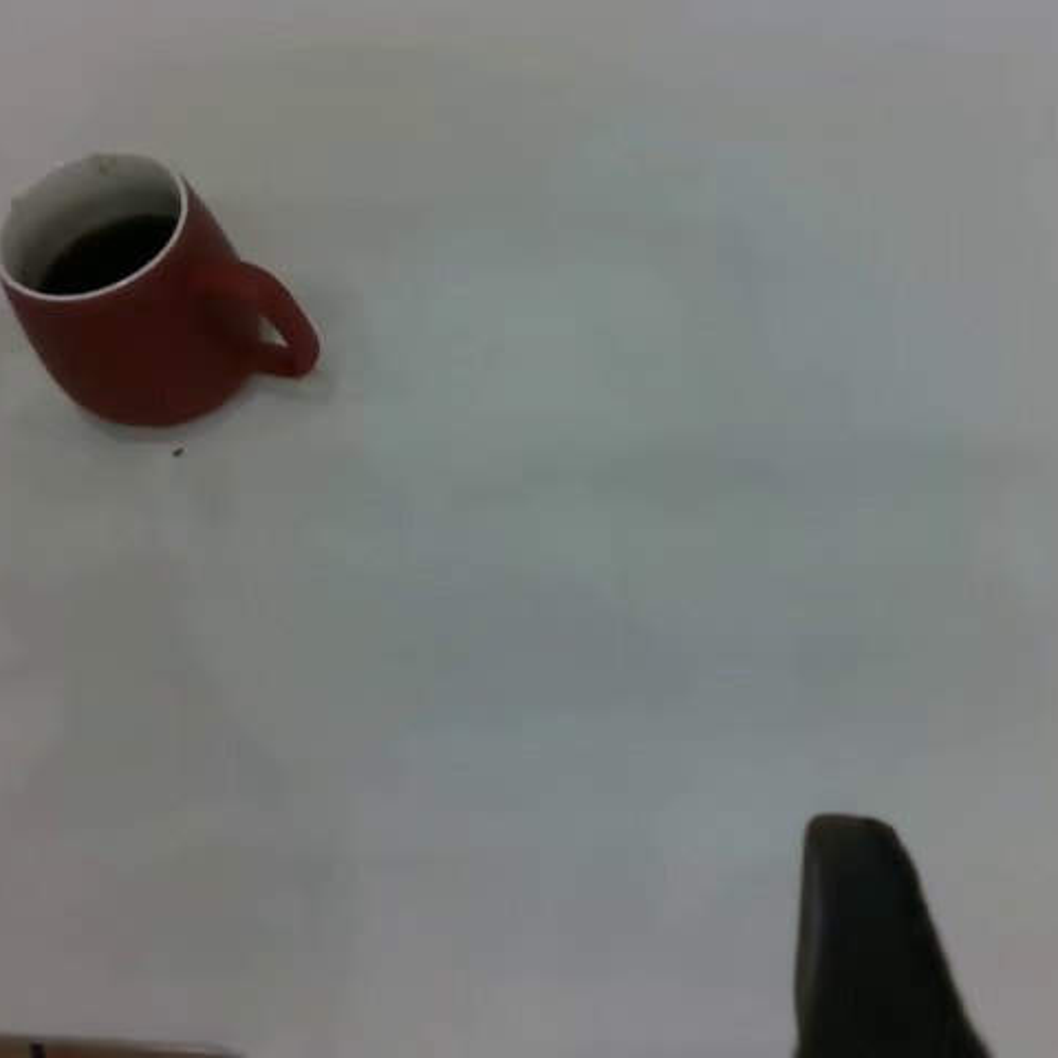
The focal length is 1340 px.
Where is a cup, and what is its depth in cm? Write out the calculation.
Position in the image: (124, 333)
Endpoints: (56, 382), (221, 230)
Apparent size = √((221 − 56)² + (382 − 230)²) = 224 px
Physical size ≈ 9.6 cm
Distance from the camera = focal length × physical size / apparent size = 1340 × 9.6 / 224 = 57.4 cm
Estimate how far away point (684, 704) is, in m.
0.507
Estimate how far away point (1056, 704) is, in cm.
49.7
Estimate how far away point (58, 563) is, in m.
0.559
